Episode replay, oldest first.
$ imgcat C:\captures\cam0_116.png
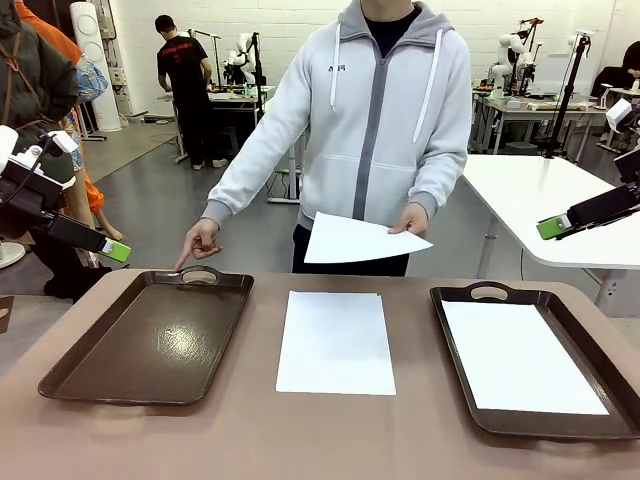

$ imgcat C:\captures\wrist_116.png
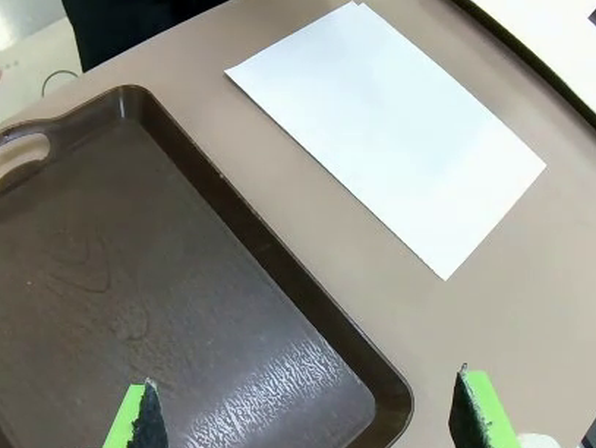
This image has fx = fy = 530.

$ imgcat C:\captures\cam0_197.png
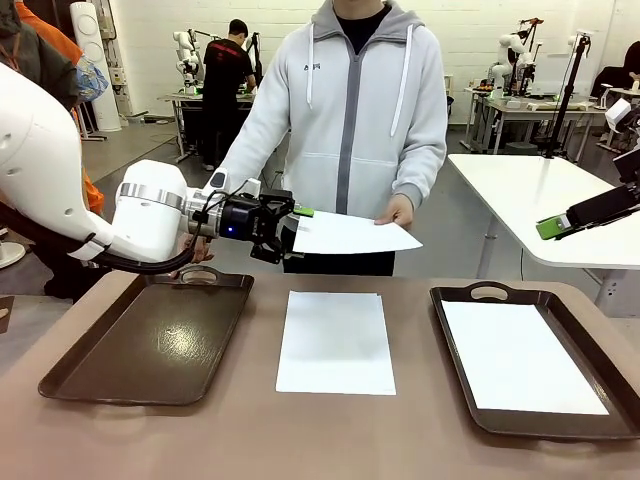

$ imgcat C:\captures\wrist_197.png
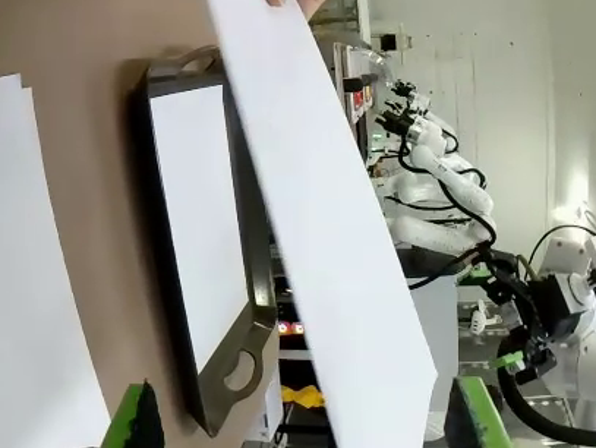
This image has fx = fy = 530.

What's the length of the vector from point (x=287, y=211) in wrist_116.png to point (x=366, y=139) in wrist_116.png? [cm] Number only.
11.9
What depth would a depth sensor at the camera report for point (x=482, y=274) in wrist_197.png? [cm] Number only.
54.5
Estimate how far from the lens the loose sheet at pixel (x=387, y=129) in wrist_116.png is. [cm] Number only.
53.4
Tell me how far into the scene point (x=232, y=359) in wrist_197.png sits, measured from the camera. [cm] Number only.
65.4
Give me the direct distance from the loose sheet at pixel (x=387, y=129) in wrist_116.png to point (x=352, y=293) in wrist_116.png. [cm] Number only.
18.4
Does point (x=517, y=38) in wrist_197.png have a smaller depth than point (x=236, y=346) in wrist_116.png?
No.
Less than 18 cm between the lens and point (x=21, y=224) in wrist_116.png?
No.
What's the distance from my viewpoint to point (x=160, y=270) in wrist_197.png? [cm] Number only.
48.4
